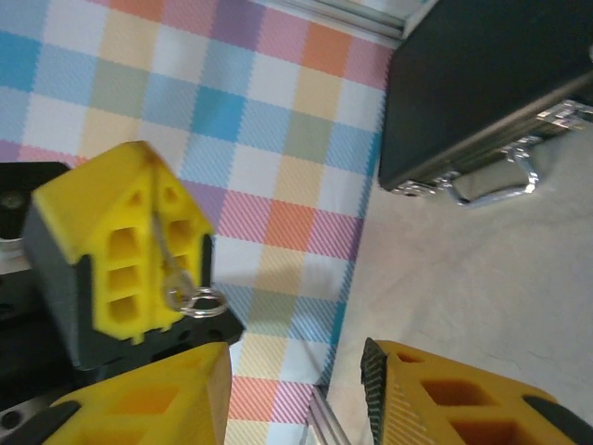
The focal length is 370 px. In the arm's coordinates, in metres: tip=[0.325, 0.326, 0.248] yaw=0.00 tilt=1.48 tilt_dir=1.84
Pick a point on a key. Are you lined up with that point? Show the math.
Key: at (169, 261)
Going straight down, the gripper lands: right of the picture
Offset right in the picture ≈ -0.016 m
Offset up in the picture ≈ 0.037 m
Picture right, in the arm's axes = (cos(yaw), sin(yaw)) = (cos(0.00), sin(0.00)) = (1.000, 0.000)
Picture up, in the arm's axes = (-sin(yaw), cos(yaw)) = (0.000, 1.000)
Move = offset right * picture right + offset up * picture up = -0.016 * (1.000, 0.000) + 0.037 * (0.000, 1.000) = (-0.016, 0.037) m
Target = tip + move = (0.325, 0.326) + (-0.016, 0.037) = (0.309, 0.363) m
Length of the move = sqrt((-0.016)^2 + 0.037^2) = 0.040 m
Lined up (within 0.02 m)? 0.040 >= 0.02, so no
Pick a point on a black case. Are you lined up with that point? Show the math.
Black case: at (482, 82)
Going straight down, the gripper lands: right of the picture
Offset right in the picture ≈ 0.020 m, ignoring height (the point only appears left of the landing spot because of the viewpoint)
Offset up in the picture ≈ 0.267 m
Picture right, in the arm's axes = (cos(yaw), sin(yaw)) = (cos(0.00), sin(0.00)) = (1.000, 0.000)
Picture up, in the arm's axes = (-sin(yaw), cos(yaw)) = (0.000, 1.000)
Move = offset right * picture right + offset up * picture up = 0.020 * (1.000, 0.000) + 0.267 * (0.000, 1.000) = (0.020, 0.267) m
Target = tip + move = (0.325, 0.326) + (0.020, 0.267) = (0.345, 0.593) m
Length of the move = sqrt(0.020^2 + 0.267^2) = 0.268 m
Lined up (within 0.02 m)? 0.268 >= 0.02, so no
